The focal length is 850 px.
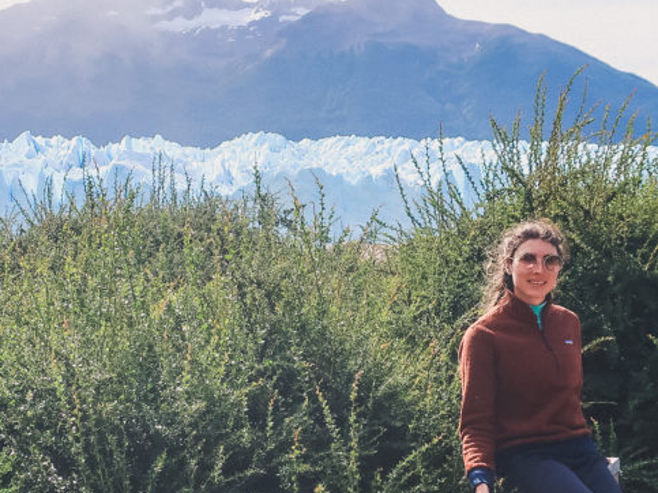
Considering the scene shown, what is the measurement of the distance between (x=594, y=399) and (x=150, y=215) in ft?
20.1

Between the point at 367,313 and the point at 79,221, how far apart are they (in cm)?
492

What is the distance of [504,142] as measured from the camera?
5633 mm

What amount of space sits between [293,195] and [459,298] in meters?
1.39

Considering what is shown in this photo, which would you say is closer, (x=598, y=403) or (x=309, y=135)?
(x=598, y=403)

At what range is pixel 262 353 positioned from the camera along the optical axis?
4.25m

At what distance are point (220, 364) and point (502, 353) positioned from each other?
1277 millimetres

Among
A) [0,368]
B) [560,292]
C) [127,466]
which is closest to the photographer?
[127,466]

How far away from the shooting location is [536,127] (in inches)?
219

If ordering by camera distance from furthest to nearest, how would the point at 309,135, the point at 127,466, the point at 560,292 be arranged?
the point at 309,135 → the point at 560,292 → the point at 127,466

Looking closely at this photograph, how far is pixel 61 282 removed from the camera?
4803 mm

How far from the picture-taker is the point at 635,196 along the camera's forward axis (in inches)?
203

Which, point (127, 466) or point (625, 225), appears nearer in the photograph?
point (127, 466)

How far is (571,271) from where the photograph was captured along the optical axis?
4.90 m

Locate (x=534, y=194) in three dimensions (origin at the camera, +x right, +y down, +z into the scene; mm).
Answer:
(1288, -323, 5355)

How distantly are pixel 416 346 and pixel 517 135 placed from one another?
159 cm

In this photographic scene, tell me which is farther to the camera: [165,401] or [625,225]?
[625,225]

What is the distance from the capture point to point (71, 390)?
3551mm

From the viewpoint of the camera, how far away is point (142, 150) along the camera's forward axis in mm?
50242

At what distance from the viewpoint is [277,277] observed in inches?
188

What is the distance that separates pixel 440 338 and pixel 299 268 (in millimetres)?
934

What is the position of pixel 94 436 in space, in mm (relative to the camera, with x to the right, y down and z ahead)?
(-906, 735, 3258)

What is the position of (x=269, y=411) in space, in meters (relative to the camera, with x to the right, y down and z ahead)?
(-0.25, 0.68, 3.47)
